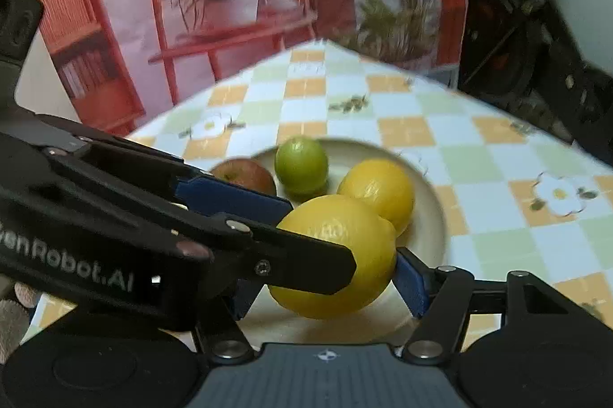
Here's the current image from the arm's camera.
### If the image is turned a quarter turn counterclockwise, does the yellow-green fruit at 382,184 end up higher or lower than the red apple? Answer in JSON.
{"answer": "higher"}

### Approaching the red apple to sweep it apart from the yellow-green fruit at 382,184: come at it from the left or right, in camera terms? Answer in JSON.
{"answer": "right"}

